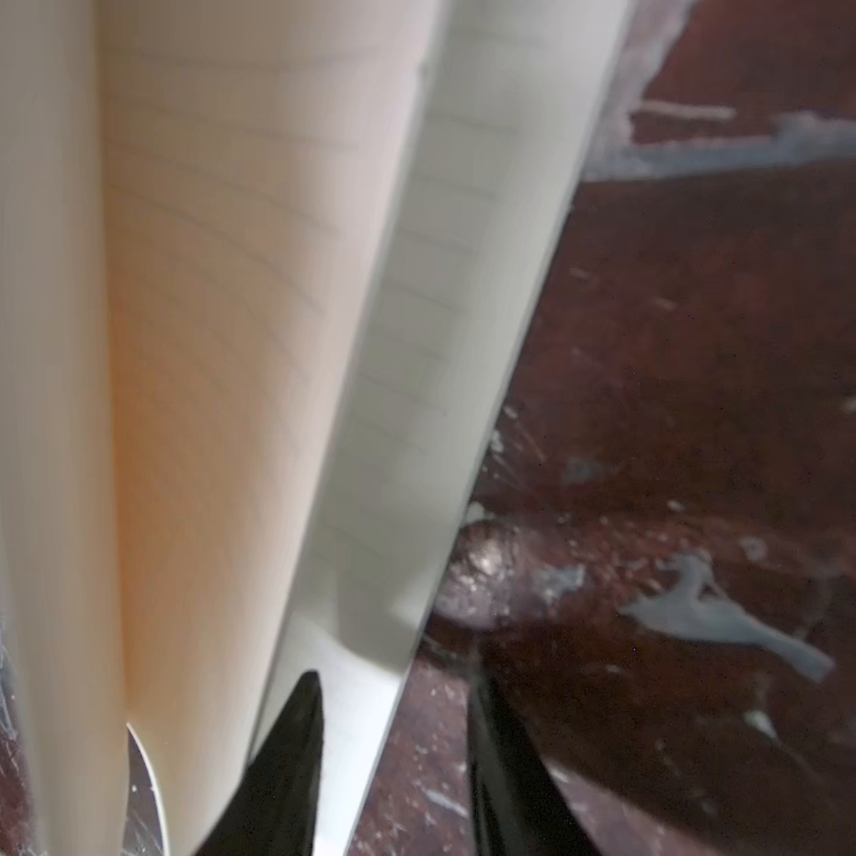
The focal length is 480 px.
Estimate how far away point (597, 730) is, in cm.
8.6
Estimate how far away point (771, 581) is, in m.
0.07
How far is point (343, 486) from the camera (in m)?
0.10
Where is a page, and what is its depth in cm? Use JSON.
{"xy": [530, 51], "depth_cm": 6.7}
